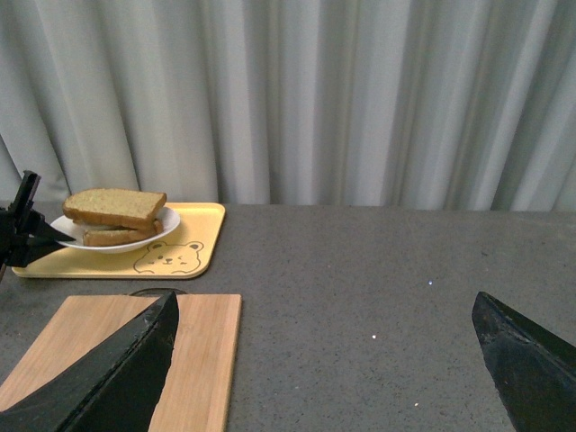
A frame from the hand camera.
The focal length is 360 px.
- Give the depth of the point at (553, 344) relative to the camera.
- 77 millimeters
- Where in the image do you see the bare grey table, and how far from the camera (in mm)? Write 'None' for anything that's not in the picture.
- (378, 271), 555 millimeters
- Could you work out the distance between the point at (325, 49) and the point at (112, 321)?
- 535 millimeters
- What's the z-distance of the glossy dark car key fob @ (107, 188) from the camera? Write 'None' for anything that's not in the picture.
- None
